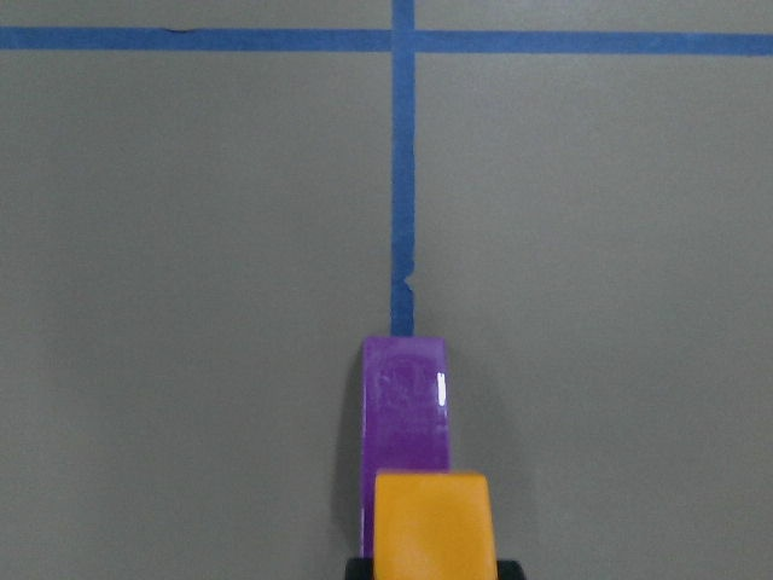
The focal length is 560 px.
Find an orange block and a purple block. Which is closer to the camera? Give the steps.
Orange block: at (434, 521), depth ≈ 15.1 cm
Purple block: at (405, 393), depth ≈ 20.0 cm
Depths: 15.1 < 20.0
Closer: orange block
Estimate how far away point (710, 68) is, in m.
0.24
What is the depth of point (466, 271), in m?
0.23
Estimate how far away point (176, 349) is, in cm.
22.7
